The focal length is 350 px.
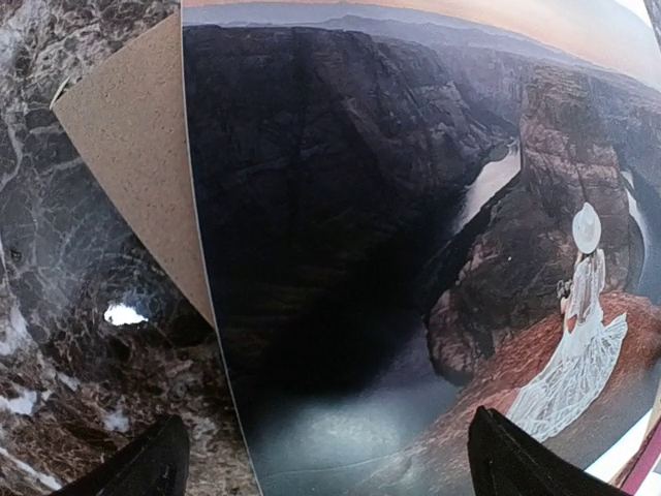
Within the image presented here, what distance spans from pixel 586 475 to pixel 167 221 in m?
0.11

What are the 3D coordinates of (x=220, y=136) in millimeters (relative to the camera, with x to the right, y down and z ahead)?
(-25, -28, 83)

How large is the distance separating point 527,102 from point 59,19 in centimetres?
15.8

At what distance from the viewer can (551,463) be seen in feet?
0.18

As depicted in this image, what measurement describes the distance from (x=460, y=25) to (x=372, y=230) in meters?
0.08

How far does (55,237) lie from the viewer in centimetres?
7.8

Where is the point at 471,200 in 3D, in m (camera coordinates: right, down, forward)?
(0.047, -0.015, 0.104)

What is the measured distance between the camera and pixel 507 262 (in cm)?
11.2

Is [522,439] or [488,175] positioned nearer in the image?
[522,439]

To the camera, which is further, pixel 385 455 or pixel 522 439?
pixel 385 455

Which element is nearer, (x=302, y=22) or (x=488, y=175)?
(x=302, y=22)

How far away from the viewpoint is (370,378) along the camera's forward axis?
0.10m

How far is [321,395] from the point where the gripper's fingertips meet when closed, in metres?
0.01

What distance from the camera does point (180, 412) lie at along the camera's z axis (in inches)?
3.64

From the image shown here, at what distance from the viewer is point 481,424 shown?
0.278 ft

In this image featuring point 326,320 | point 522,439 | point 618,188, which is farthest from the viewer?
point 618,188

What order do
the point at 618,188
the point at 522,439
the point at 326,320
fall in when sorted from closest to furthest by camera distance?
the point at 522,439
the point at 326,320
the point at 618,188

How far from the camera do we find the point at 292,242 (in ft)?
0.30

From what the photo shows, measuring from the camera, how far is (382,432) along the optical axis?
0.347 feet

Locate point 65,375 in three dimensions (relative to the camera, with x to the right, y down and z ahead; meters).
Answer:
(-0.076, 0.038, 0.082)

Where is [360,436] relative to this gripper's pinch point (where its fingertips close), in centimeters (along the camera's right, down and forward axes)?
(1.0, 0.7, 1.1)

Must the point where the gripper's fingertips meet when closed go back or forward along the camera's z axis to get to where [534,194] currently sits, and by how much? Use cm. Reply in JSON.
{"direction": "forward", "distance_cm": 2.0}

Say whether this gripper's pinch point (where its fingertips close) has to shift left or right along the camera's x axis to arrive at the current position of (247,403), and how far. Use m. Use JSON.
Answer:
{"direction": "left", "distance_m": 0.023}

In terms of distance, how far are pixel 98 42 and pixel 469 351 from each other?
0.491ft

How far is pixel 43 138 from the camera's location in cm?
7.3

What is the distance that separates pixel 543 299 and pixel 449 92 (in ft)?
0.28

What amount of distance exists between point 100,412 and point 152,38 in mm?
109
